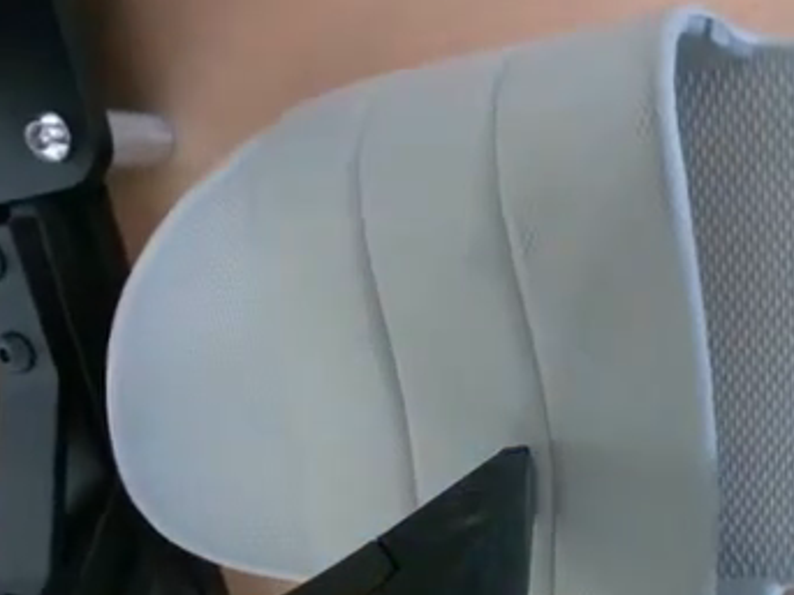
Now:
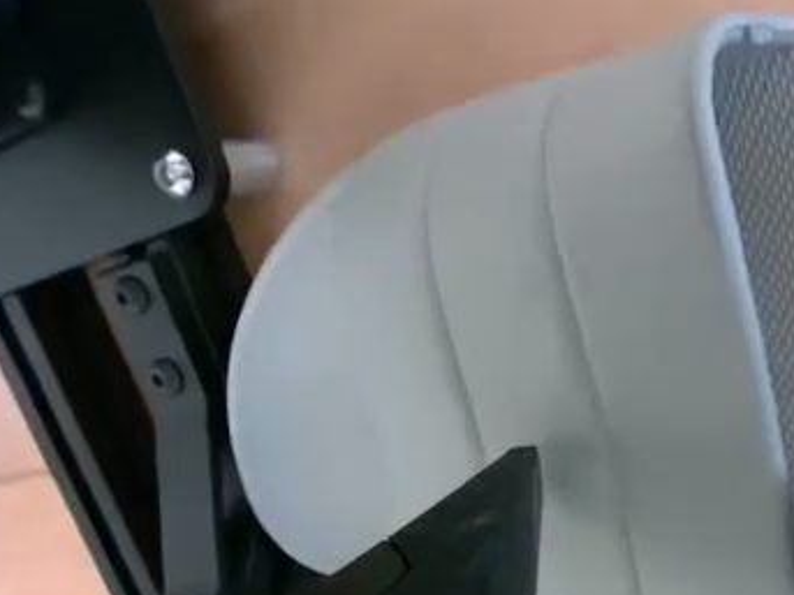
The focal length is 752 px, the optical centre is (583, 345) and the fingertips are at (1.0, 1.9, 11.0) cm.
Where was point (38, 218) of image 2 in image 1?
out of view
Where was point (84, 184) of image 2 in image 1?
out of view
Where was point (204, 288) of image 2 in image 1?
[71, 261]
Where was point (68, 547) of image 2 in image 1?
out of view
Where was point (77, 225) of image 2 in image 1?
out of view
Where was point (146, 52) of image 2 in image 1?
[30, 0]
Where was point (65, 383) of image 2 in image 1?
out of view
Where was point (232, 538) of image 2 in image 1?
[70, 532]
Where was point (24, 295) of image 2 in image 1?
out of view
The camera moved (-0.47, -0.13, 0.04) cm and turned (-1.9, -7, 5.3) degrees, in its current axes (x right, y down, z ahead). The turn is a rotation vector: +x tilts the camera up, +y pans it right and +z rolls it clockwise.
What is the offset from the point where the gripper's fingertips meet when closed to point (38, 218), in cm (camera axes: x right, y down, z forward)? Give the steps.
In image 1: out of view, so can't triangulate
Depth by eye ≈ 17.9 cm
Right of the camera ≈ -13.2 cm
Down from the camera ≈ -3.1 cm
Offset = (right, down, depth) − fingertips = (-13.2, -3.1, 17.9) − (1.0, 1.9, 11.0) = (-14.2, -5.0, 6.9) cm
Between the fingers? no
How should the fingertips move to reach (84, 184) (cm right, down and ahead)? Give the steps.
In image 1: out of view, so can't triangulate
Depth by eye ≈ 17.3 cm
Right of the camera ≈ -11.6 cm
Down from the camera ≈ -3.8 cm
Offset = (right, down, depth) − fingertips = (-11.6, -3.8, 17.3) − (1.0, 1.9, 11.0) = (-12.6, -5.7, 6.3) cm
Between the fingers? no
